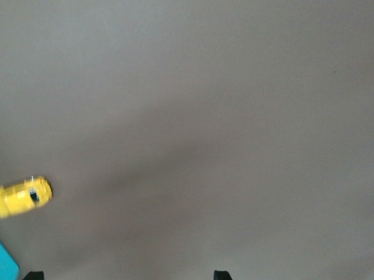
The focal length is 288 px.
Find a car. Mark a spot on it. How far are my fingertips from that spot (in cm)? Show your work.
Where the fingertips would meet: pixel (130, 276), depth ≈ 16.4 cm
Car: pixel (19, 197), depth ≈ 46.6 cm
Forward = object depth - fingertip depth = 46.6 - 16.4 = 30.2 cm
Right of the fingertips ≈ -19.9 cm
Down from the fingertips ≈ -1.5 cm
Total distance = sqrt(forward^2 + right^2 + down^2) = sqrt(30.2^2 + (-19.9)^2 + (-1.5)^2) = 36.2 cm
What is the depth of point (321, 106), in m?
0.479
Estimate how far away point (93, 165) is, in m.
0.486
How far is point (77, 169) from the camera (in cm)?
48.6
